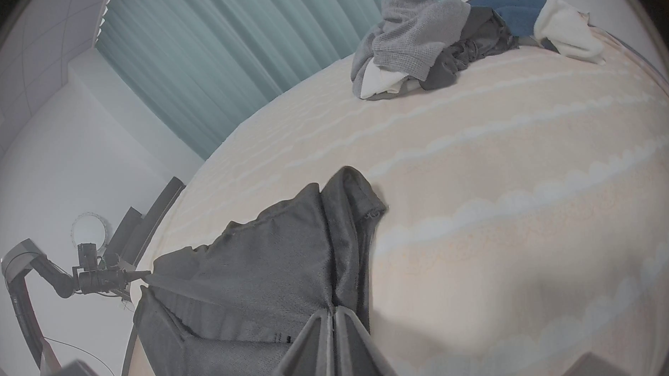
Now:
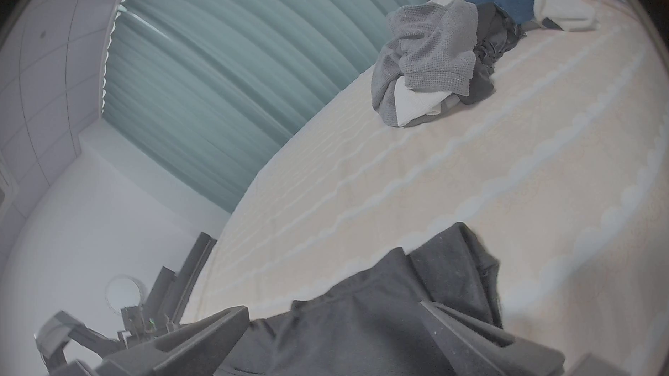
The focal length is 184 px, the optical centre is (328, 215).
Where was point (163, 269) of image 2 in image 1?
[131, 209]
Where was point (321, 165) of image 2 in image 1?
[292, 123]
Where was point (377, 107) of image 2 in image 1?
[353, 79]
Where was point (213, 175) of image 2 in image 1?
[195, 119]
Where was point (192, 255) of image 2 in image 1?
[161, 198]
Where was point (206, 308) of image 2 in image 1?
[164, 245]
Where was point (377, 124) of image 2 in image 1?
[349, 94]
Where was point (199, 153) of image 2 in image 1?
[185, 95]
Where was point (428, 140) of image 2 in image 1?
[378, 113]
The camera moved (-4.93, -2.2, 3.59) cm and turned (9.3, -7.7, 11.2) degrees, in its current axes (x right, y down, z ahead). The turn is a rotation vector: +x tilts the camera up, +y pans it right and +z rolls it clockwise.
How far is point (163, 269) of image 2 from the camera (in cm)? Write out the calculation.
Same point in image 1: (131, 209)
Lens distortion: too large to triangulate
Depth ≈ 168.0 cm
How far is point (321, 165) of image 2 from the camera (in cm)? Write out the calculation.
Same point in image 1: (292, 123)
Lens distortion: too large to triangulate
Depth ≈ 44.4 cm
